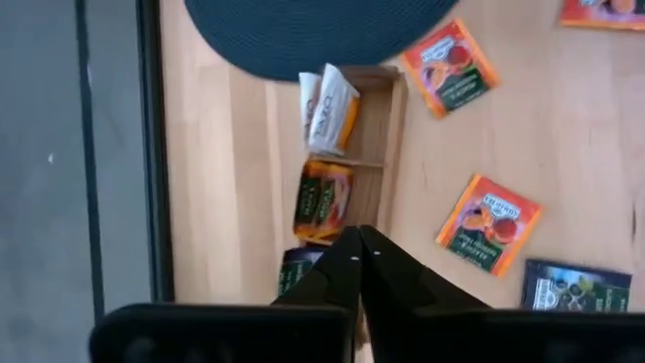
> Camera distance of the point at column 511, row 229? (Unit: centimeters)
29.3 centimetres.
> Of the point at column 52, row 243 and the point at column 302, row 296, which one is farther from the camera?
The point at column 52, row 243.
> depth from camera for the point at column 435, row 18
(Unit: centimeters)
31.7 centimetres.
